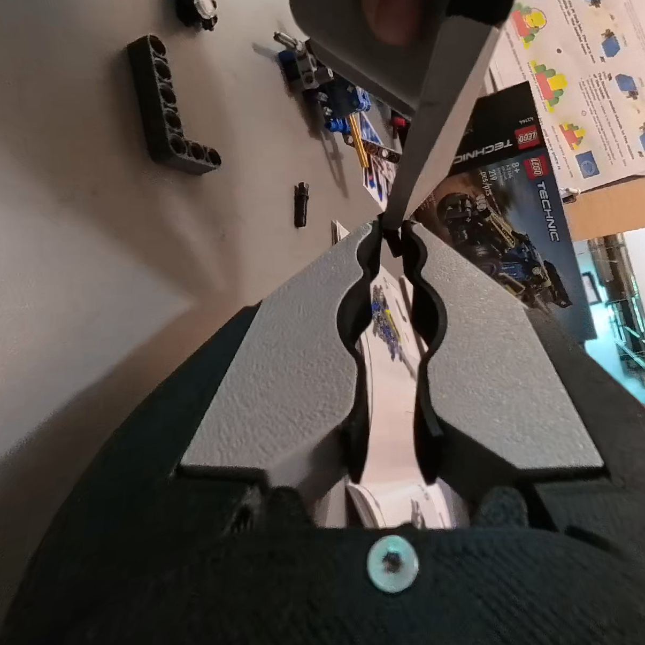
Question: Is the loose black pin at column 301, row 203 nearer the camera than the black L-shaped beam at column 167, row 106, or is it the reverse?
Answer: The black L-shaped beam.

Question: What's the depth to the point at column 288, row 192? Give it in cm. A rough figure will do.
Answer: 20cm.

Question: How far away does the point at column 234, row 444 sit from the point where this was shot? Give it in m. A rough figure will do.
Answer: 0.07m.

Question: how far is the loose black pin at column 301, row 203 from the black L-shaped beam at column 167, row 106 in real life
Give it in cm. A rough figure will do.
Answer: 8cm.

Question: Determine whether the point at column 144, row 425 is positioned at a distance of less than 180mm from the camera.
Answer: Yep.

